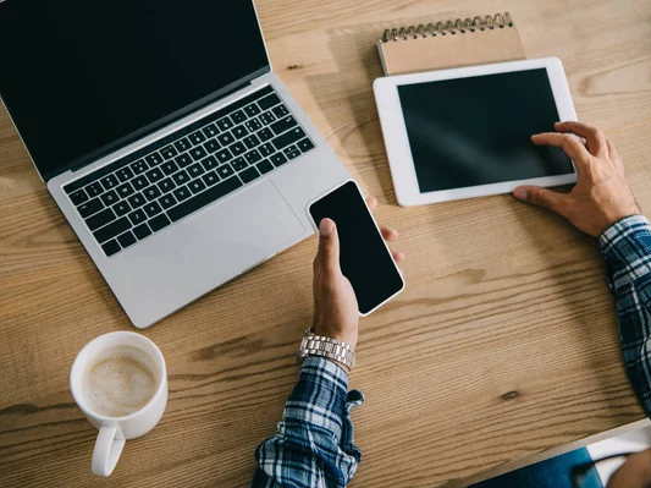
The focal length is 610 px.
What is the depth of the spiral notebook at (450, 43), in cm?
96.0
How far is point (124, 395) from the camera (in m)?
0.66
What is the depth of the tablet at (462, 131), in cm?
90.8
